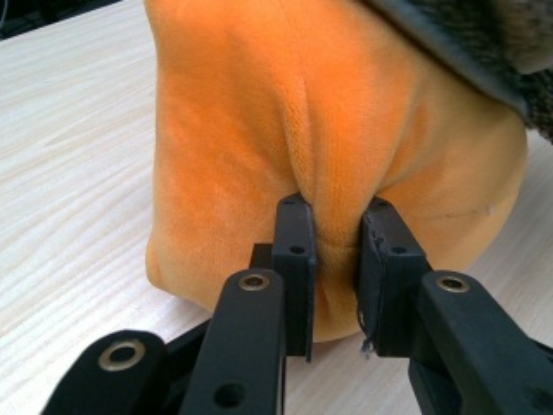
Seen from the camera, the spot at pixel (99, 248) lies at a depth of 19 centimeters.
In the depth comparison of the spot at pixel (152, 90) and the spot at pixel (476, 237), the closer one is the spot at pixel (476, 237).
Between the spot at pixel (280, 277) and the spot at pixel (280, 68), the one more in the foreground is the spot at pixel (280, 277).
